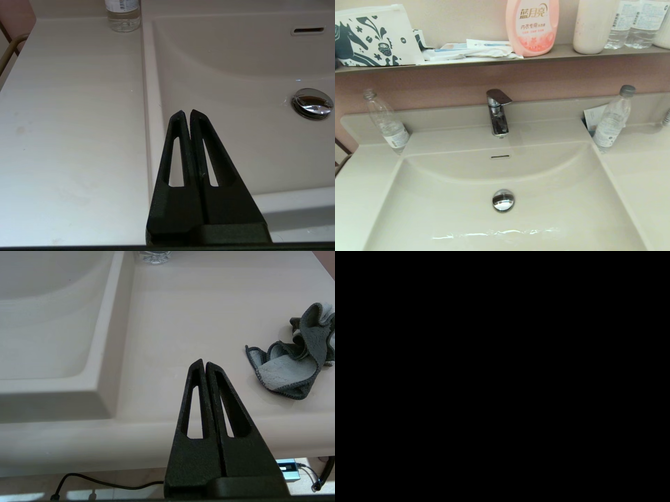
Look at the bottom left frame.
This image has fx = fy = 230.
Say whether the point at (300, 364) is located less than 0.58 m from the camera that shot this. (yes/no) yes
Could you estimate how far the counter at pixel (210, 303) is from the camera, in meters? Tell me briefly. 0.367 m.
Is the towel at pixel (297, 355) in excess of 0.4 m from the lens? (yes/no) no
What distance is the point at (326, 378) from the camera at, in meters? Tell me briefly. Its depth is about 0.275 m.
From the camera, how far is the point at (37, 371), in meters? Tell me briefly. 0.345 m, roughly.
